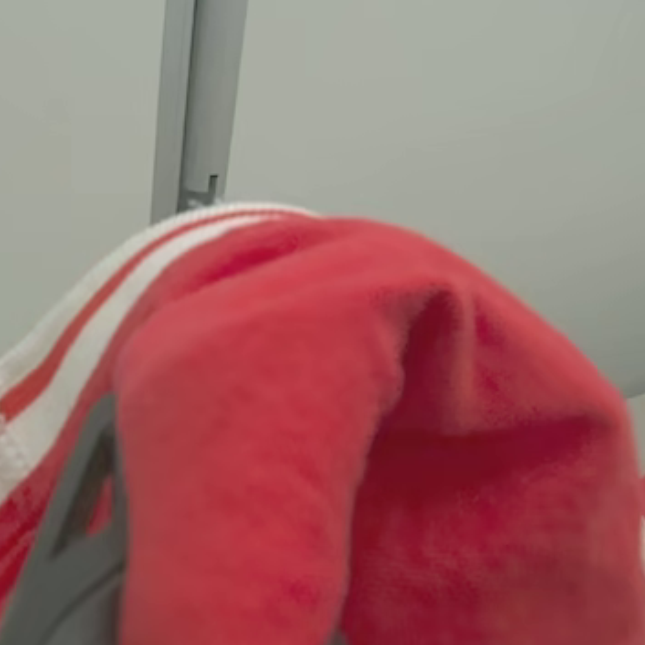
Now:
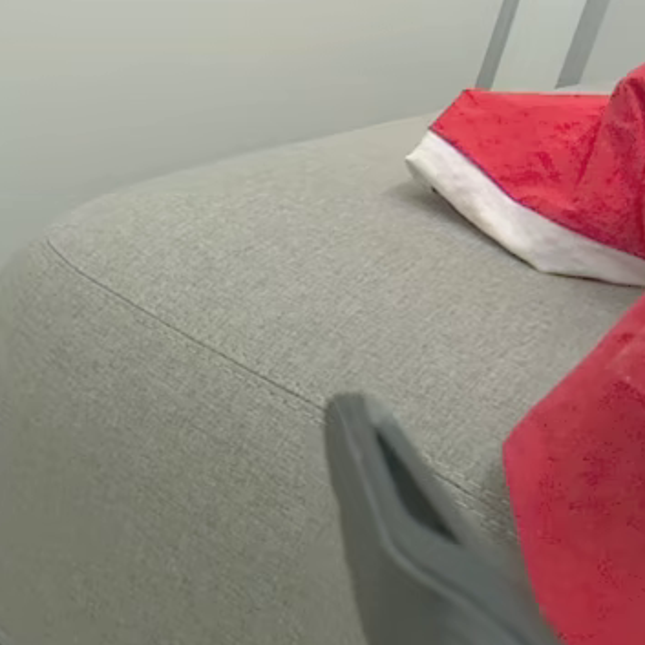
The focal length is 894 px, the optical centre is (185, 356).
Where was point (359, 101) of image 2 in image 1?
[604, 326]
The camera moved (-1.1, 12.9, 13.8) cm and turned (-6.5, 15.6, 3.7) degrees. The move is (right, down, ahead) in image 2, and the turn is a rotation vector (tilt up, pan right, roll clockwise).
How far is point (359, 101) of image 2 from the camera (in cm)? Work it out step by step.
Same point in image 1: (604, 326)
Lens distortion: small
With the camera's turn undone = (604, 326) rotated by (6.5, -15.6, -3.7) degrees = (332, 212)
Parallax in y = 212 - 101 = 111 px
Pixels from centre = 212 - 356 = -144 px
Depth = (focal length * move down - pixels from centre * move ahead) / parallax = (894 * 12.9 - (-144) * 13.8) / 111 = (11532.6 - (-1987.2)) / 111 = 13519.8 / 111 = 121.8 cm
